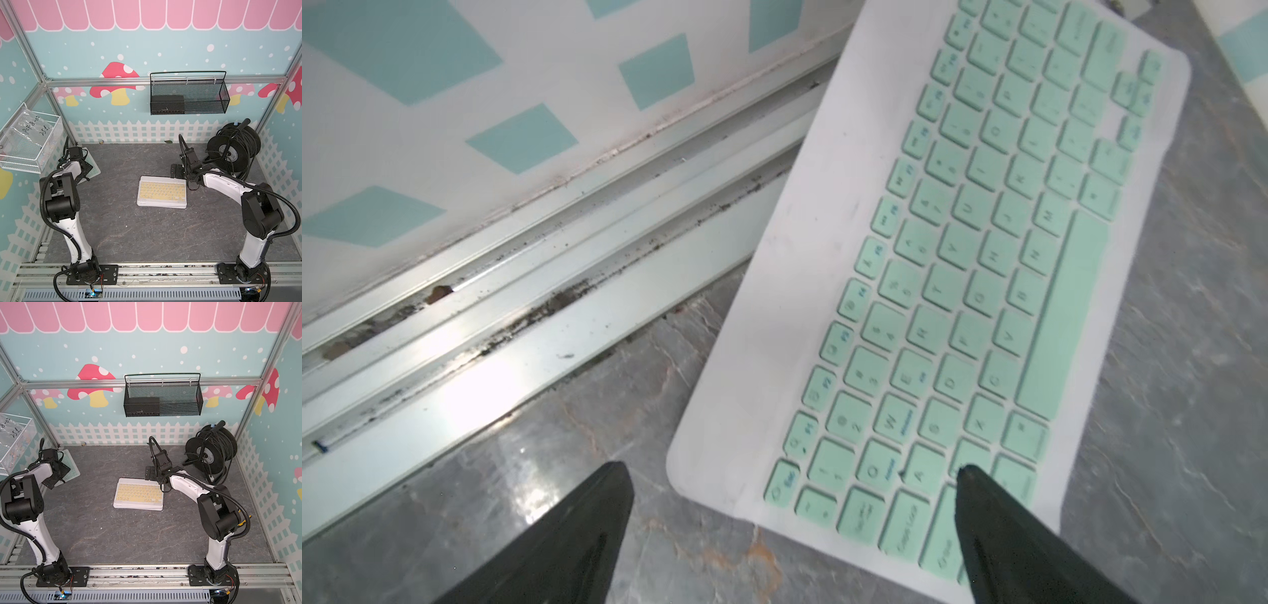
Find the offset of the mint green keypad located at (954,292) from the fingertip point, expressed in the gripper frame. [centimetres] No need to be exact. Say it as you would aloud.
Right: seven centimetres / up: three centimetres / forward: six centimetres

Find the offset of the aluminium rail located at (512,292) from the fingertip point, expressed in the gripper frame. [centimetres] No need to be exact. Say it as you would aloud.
Left: eleven centimetres / up: three centimetres / forward: six centimetres

